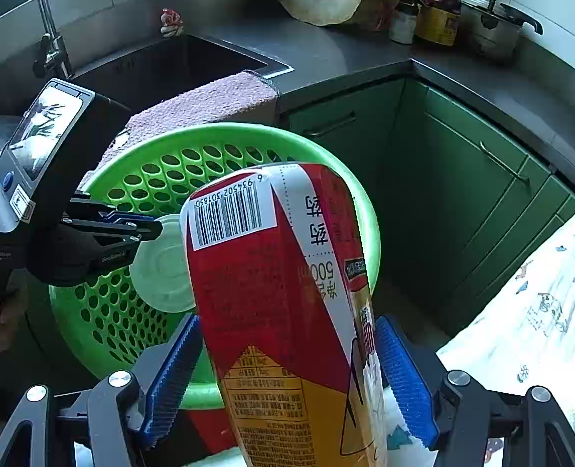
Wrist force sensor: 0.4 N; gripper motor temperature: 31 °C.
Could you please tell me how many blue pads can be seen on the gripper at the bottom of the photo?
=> There are two blue pads.
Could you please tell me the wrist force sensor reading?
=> It is 0.4 N.
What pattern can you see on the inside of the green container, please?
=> It has rows of rounded holes.
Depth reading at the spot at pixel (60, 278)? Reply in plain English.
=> Estimated at 13.4 cm.
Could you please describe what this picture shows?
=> A gripper holds a red and gold package in a kitchen, with a green basket containing a pale round disc behind it and another black device at the left.
